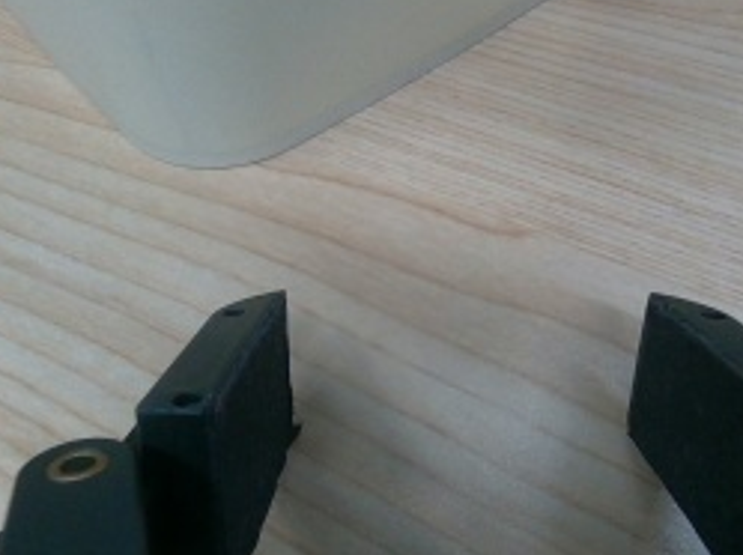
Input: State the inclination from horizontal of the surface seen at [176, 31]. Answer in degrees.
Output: 88
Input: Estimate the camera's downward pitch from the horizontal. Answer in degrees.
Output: 57
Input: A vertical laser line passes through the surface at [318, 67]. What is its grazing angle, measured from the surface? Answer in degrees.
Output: 0
